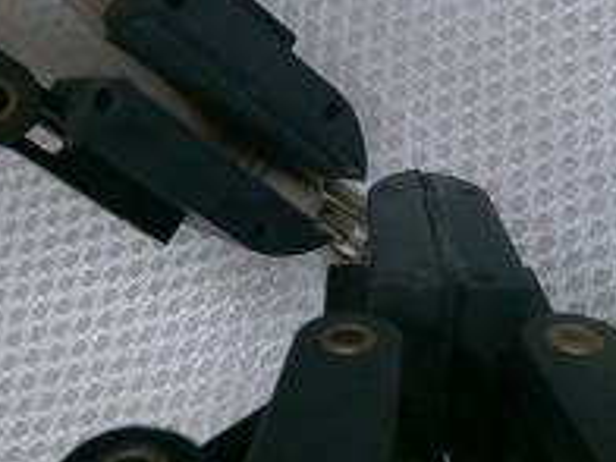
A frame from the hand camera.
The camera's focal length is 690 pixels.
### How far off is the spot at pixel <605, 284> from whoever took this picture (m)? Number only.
0.107

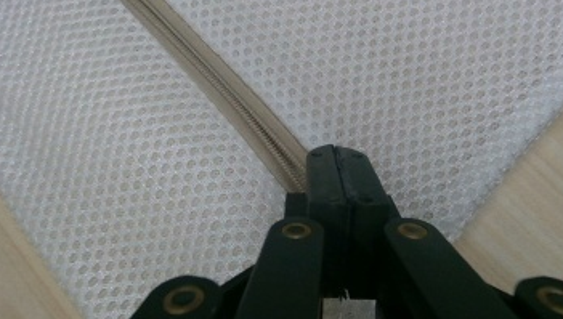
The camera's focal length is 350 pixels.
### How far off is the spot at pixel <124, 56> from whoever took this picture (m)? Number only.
0.137

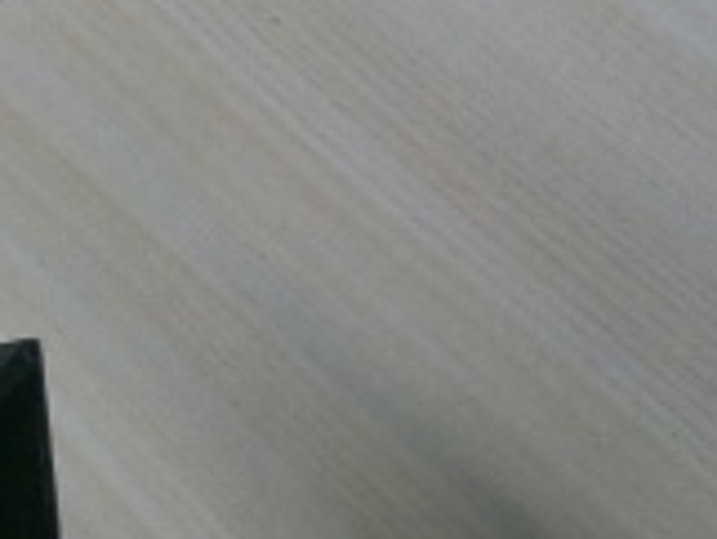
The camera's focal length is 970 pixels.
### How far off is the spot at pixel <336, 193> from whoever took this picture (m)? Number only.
0.161

